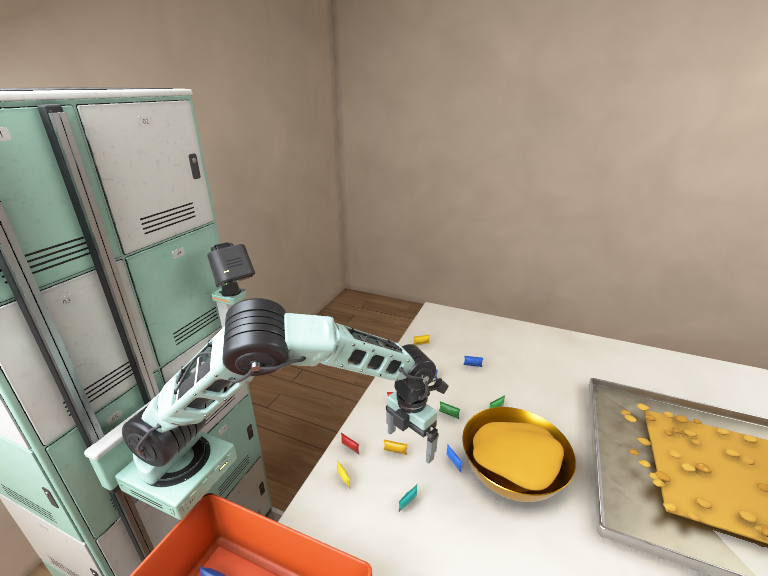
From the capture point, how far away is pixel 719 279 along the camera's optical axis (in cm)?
256.5

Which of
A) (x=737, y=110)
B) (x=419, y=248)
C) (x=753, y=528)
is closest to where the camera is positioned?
(x=753, y=528)

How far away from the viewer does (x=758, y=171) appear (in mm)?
2267

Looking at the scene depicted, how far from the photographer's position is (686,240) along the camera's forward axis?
2.545 meters

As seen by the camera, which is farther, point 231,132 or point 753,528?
point 231,132

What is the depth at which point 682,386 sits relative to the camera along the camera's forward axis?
1.454 m

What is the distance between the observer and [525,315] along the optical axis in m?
3.191

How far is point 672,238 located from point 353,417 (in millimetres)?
2446

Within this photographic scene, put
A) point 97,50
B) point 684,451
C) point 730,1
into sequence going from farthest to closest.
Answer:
1. point 730,1
2. point 97,50
3. point 684,451

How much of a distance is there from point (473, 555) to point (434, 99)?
8.783 ft

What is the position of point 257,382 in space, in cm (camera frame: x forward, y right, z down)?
(259.2, -82.3, 61.5)

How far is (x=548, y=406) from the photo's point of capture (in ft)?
4.471

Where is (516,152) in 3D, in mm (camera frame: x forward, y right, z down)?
(2713, 902, -923)

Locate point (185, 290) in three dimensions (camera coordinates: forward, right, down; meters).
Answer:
(1.022, -0.509, 0.006)

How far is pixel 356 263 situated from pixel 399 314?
0.640 meters

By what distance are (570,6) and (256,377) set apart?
293.9cm

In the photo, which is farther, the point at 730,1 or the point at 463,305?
the point at 463,305

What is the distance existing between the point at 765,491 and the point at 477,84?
2488mm

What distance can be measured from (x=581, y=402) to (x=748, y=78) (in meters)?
2.104

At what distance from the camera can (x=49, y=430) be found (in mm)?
778

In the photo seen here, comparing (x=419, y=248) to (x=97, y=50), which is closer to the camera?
(x=97, y=50)

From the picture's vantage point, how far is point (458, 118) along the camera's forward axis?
2.765 meters

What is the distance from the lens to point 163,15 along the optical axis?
5.517ft
